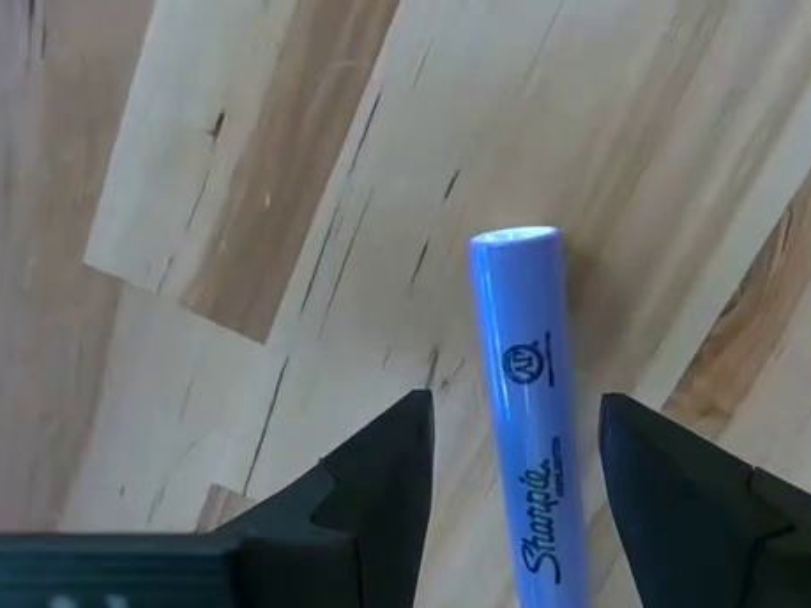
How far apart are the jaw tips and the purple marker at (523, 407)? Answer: Close to 0.5 centimetres.
